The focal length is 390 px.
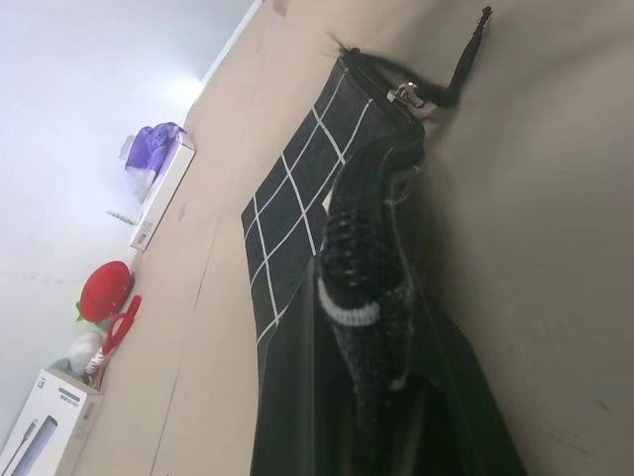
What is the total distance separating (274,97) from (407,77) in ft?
0.653

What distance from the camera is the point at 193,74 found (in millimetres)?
870

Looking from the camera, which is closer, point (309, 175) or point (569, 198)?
point (569, 198)

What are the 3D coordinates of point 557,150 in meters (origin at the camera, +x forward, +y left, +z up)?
(0.103, -0.065, 0.024)

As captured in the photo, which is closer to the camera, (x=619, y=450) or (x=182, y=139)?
(x=619, y=450)

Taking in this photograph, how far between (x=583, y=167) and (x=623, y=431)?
0.197 feet

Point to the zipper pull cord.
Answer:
(468, 55)

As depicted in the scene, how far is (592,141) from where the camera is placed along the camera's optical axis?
96 millimetres

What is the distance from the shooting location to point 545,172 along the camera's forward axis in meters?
0.103

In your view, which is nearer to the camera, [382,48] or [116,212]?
[382,48]

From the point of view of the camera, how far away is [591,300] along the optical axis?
8.3cm

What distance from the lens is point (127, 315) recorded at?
463 mm

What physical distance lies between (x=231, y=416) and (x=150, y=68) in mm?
815

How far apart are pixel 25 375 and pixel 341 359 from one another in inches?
24.20

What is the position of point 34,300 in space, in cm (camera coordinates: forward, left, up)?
(54.7, 39.8, -8.6)

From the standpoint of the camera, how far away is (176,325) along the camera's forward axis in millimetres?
319

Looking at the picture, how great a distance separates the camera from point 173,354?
29.6cm

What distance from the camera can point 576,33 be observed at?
0.368ft
